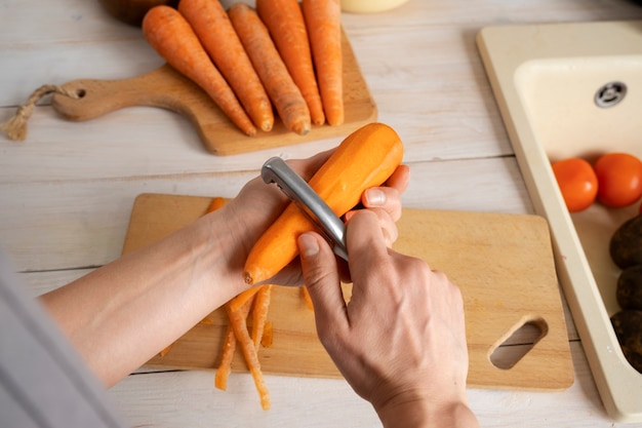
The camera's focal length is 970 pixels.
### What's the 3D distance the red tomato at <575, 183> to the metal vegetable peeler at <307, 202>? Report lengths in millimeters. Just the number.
441

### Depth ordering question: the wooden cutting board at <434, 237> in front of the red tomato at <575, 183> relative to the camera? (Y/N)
Y

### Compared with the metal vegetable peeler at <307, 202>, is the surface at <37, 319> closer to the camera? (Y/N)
Y

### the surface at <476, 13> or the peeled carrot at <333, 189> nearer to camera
peeled carrot at <333, 189>

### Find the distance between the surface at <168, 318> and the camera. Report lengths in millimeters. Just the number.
796

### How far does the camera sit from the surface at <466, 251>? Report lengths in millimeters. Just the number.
917

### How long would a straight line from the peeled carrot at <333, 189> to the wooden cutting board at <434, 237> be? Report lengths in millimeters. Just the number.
159

